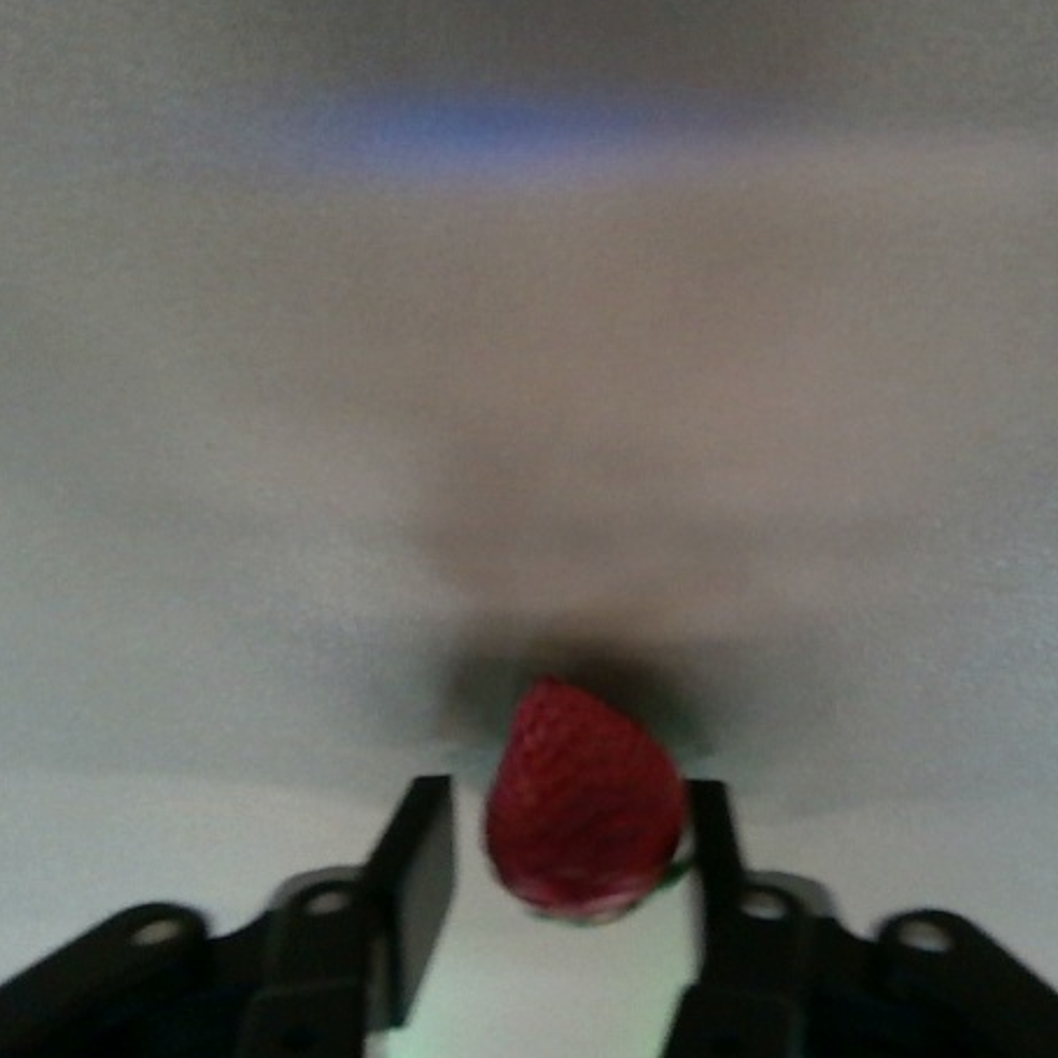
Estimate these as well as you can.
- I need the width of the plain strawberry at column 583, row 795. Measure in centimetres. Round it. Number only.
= 3
